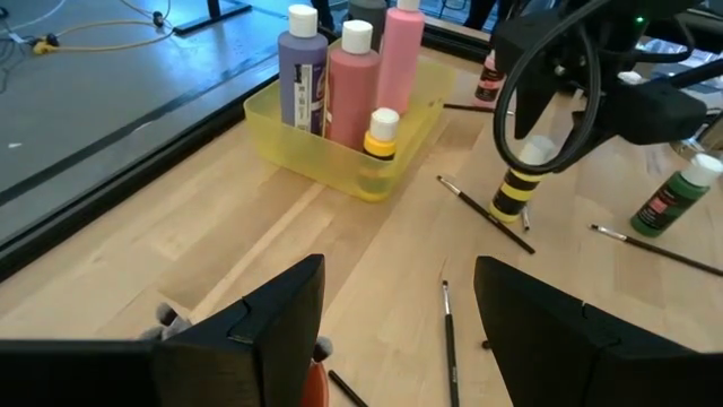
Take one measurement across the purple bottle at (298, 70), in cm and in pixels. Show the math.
Actual size: about 4.6 cm
Endpoints: (279, 70), (324, 70)
Size in the image = 324 - 279 = 45 px
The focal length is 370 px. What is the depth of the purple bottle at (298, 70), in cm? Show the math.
Depth = focal length * actual size / size in the image = 370 * 4.6 / 45 = 37.8 cm
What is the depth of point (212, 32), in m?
2.63
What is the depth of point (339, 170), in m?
0.39
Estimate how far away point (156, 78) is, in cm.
210.4
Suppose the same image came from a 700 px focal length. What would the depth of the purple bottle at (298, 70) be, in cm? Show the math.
Depth = focal length * actual size / size in the image = 700 * 4.6 / 45 = 71.6 cm
